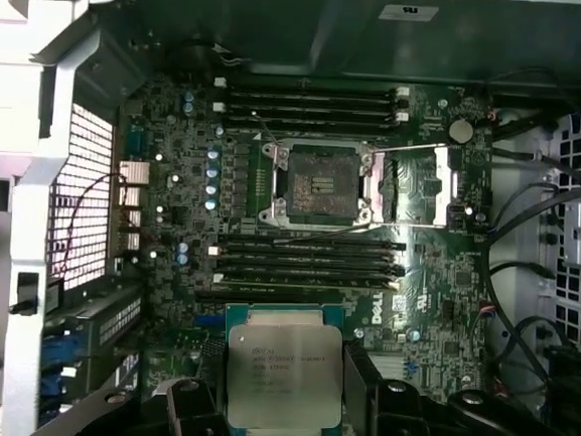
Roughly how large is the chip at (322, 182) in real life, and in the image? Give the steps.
True size ≈ 5.8 cm
Opposite edges: (288, 182), (358, 184)
Size in pixels = √((358 - 288)² + (184 - 182)²) = 70 px
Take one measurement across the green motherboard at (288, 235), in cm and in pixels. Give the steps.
True size ≈ 28.4 cm
Opposite edges: (139, 230), (480, 242)
Size in pixels = √((480 - 139)² + (242 - 230)²) = 341 px
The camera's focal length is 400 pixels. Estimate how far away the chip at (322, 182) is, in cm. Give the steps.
Distance = focal length × true size / size in pixels = 400 × 5.8 / 70 = 33.1 cm
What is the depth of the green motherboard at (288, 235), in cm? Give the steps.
Distance = focal length × true size / size in pixels = 400 × 28.4 / 341 = 33.3 cm
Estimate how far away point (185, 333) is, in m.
0.326
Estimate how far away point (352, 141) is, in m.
0.333
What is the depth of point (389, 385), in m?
0.111
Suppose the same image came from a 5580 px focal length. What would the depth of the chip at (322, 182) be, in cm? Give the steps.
Distance = focal length × true size / size in pixels = 5580 × 5.8 / 70 = 462.3 cm
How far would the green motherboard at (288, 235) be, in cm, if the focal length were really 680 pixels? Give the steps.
Distance = focal length × true size / size in pixels = 680 × 28.4 / 341 = 56.6 cm
